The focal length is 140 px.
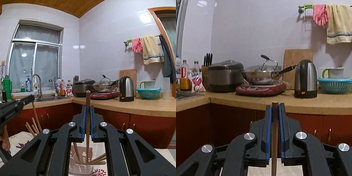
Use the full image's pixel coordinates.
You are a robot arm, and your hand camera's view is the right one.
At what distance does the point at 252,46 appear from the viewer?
4.415 feet

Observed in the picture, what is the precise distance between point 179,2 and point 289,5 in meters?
1.30

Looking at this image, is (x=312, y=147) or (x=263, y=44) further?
(x=263, y=44)

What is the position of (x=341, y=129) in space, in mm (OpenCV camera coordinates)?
(382, 215, 585)

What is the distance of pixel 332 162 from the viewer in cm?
6.6

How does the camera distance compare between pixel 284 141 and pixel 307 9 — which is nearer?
pixel 284 141

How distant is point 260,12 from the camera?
4.167 ft

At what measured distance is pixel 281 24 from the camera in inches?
47.30

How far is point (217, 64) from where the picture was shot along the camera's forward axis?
102.1 centimetres

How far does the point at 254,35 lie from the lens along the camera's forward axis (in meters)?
1.32

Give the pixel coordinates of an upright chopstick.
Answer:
[274,139]

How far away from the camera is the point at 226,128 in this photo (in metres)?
0.88

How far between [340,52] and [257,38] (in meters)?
0.81

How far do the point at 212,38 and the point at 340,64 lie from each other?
147.4 centimetres

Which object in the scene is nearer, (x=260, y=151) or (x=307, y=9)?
(x=260, y=151)

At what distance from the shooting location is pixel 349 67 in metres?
1.01

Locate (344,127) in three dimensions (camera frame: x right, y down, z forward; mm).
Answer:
(395, 209, 579)

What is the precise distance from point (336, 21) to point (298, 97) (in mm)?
706
